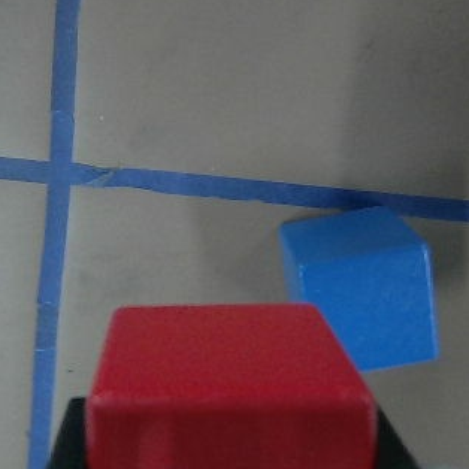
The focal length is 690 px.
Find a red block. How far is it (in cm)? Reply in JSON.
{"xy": [232, 424], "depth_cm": 12.2}
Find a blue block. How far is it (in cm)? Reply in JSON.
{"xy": [359, 265], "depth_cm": 25.8}
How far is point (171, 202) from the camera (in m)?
0.303
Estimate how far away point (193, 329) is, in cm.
15.3
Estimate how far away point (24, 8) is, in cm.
28.3
